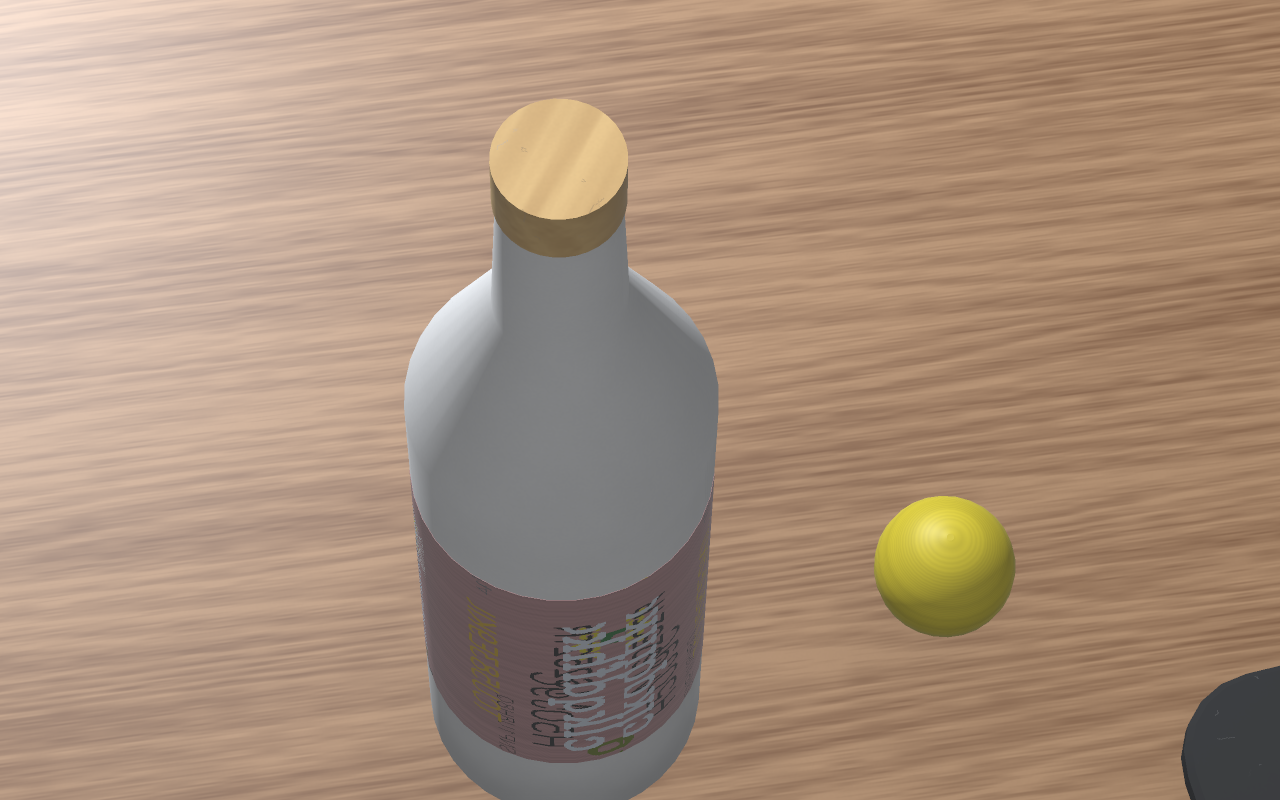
How far is the surface at (661, 781) from me, looking through this camera?
a) 76 centimeters
b) 111 centimeters
b

Please determine how far apart the ball at pixel (944, 566) and the bottle at pixel (562, 484) are.
a) 35 centimeters
b) 61 centimeters
c) 20 centimeters
c

What distance separates the surface at (386, 245) from the camera?
a) 119 centimeters
b) 62 centimeters
c) 32 centimeters
a

Not the pixel distance, the real one: how far is the surface at (386, 245) from the surface at (969, 324)?
a) 82 centimeters
b) 38 centimeters
c) 18 centimeters
d) 8 centimeters
c

Compare the ball at pixel (944, 566) with the bottle at pixel (562, 484): which one is closer to the camera?
a) the bottle
b) the ball
a

What's the straight distance from the surface at (159, 696) over to the surface at (987, 731)?
a) 15 centimeters
b) 23 centimeters
b

what depth is the surface at (987, 731) at
a) 45 centimeters
b) 29 centimeters
c) 71 centimeters
d) 112 centimeters
d

how far away is the surface at (159, 696) from the camera in this shot
a) 56 centimeters
b) 28 centimeters
c) 112 centimeters
d) 14 centimeters
c

